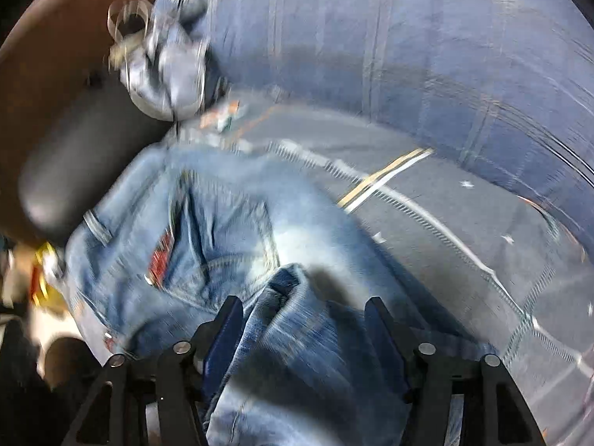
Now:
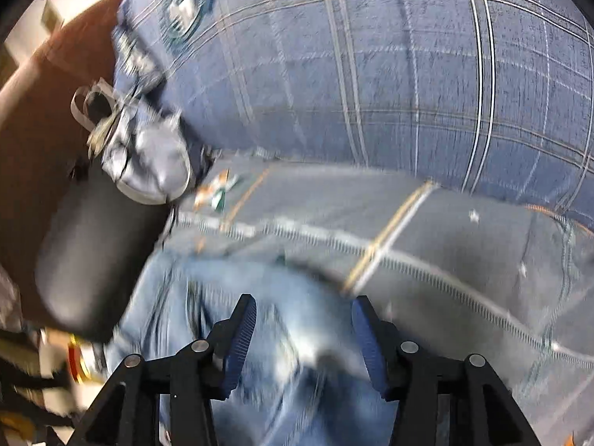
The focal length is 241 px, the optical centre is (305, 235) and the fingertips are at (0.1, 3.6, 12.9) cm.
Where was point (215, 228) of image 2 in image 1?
[216, 146]
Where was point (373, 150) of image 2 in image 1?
[383, 107]
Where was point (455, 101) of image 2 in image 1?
[467, 79]
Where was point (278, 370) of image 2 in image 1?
[254, 268]
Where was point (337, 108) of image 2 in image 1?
[358, 63]
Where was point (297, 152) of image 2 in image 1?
[311, 96]
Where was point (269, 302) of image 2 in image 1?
[261, 197]
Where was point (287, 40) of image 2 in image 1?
out of view
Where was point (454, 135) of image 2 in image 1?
[460, 109]
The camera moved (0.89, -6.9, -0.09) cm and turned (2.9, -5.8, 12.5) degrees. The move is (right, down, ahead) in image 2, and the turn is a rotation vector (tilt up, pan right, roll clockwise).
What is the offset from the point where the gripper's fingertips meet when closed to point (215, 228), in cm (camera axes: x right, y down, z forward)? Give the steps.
Match in image 1: (216, 146)
Lens distortion: too large to triangulate
Depth ≈ 29.8 cm
Right of the camera ≈ -11.6 cm
Down from the camera ≈ -0.9 cm
Offset = (right, down, depth) - fingertips = (-11.6, -0.9, 29.8) - (0.1, 3.6, 12.9) = (-11.7, -4.5, 16.9) cm
Would closing now pinch that exact spot? no
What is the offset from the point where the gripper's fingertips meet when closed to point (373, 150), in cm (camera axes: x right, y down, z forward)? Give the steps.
Match in image 1: (383, 107)
Lens distortion: too large to triangulate
Depth ≈ 25.1 cm
Right of the camera ≈ 7.7 cm
Down from the camera ≈ -9.6 cm
Offset = (right, down, depth) - fingertips = (7.7, -9.6, 25.1) - (0.1, 3.6, 12.9) = (7.6, -13.2, 12.2) cm
Would closing now pinch that exact spot? no
